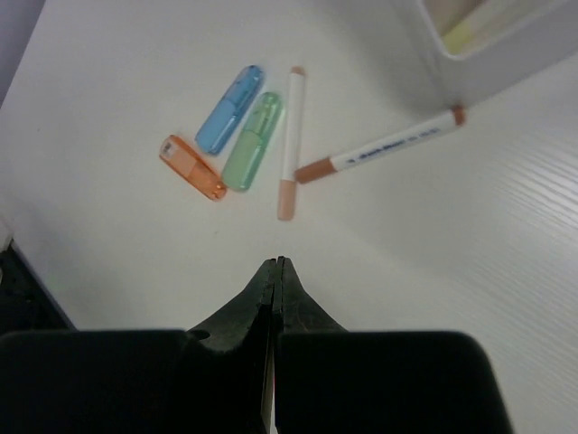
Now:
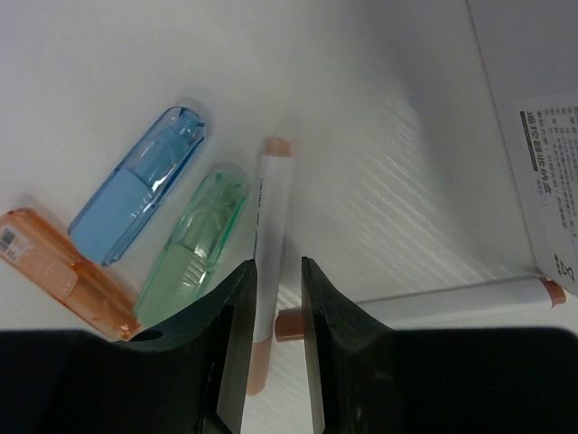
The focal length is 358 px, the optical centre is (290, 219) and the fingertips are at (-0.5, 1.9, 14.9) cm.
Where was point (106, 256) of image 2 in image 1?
[211, 147]
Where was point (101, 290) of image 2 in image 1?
[206, 169]
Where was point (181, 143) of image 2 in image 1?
[250, 81]
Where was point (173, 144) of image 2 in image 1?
[247, 82]
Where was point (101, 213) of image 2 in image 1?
[212, 123]
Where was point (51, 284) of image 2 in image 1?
[183, 168]
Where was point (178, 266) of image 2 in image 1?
[246, 144]
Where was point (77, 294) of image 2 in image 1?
[194, 173]
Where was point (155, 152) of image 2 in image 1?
[239, 88]
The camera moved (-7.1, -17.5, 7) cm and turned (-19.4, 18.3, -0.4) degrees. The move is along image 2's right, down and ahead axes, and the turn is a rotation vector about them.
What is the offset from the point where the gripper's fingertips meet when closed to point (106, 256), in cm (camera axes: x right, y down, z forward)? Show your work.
Same point in image 1: (211, 147)
Lens distortion: small
Corrected for the turn = (211, 147) rotated by (19.4, -18.3, 0.4) degrees = (52, -20)
Disparity in y = -20 − 256 = -276 px
Pixels from centre = -20 − 219 = -239 px
Depth = (focal length × move down − pixels from centre × move ahead) / disparity = (358 × (-17.5) − (-239) × 7) / (-276) = (-6265 − (-1673)) / (-276) = -4592 / (-276) = 16.6 cm
Right of the camera = (x − centre x) × depth / focal length = (106 − 290) × 16.6 / 358 = -8.5 cm
Down from the camera = (y − centre y) × depth / focal length = (256 − 219) × 16.6 / 358 = 1.7 cm
Offset = (right, down, depth) − fingertips = (-8.5, 1.7, 16.6) − (-0.5, 1.9, 14.9) = (-8.0, -0.2, 1.7) cm
Would the fingertips close on that exact spot? no
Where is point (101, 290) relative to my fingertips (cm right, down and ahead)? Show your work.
Same point in image 1: (206, 169)
Lens distortion: small
Corrected for the turn = (206, 169) rotated by (19.4, -18.3, 0.4) degrees = (49, 12)
Disparity in y = 12 − 290 = -278 px
Pixels from centre = 12 − 219 = -207 px
Depth = (focal length × move down − pixels from centre × move ahead) / disparity = (358 × (-17.5) − (-207) × 7) / (-278) = (-6265 − (-1449)) / (-278) = -4816 / (-278) = 17.3 cm
Right of the camera = (x − centre x) × depth / focal length = (101 − 290) × 17.3 / 358 = -9.1 cm
Down from the camera = (y − centre y) × depth / focal length = (290 − 219) × 17.3 / 358 = 3.4 cm
Offset = (right, down, depth) − fingertips = (-9.1, 3.4, 17.3) − (-0.5, 1.9, 14.9) = (-8.6, 1.5, 2.4) cm
Would the fingertips close on that exact spot? no
